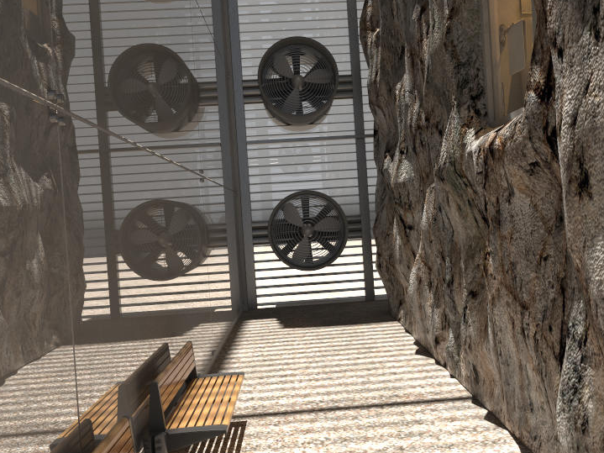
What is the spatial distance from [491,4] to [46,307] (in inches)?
185

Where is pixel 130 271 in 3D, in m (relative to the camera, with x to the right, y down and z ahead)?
(-1.21, 0.32, 5.35)

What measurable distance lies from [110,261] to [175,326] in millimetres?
2441

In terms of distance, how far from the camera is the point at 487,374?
683 cm

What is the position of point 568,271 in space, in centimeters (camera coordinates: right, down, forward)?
(173, 29, 475)

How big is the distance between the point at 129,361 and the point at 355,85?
470 inches

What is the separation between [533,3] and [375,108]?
27.0 ft

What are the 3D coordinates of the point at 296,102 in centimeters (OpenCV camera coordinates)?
(-10, -251, 1510)

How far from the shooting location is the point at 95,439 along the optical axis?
13.8ft

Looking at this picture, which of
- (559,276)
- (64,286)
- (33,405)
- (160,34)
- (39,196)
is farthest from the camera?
(160,34)

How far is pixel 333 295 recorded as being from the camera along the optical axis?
53.5ft

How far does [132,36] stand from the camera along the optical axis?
5962 millimetres

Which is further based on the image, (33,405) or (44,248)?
(44,248)

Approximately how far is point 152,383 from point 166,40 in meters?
3.85

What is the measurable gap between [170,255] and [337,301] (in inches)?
377

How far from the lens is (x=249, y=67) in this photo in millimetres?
16244

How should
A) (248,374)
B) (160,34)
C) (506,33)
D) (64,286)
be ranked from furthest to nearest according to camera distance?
(248,374) > (160,34) > (506,33) > (64,286)

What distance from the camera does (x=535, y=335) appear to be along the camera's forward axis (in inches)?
204

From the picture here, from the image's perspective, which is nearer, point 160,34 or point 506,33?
point 506,33

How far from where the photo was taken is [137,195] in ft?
18.9

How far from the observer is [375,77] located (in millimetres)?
12992

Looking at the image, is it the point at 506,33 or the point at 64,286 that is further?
the point at 506,33

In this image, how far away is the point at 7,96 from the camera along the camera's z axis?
3.22 meters
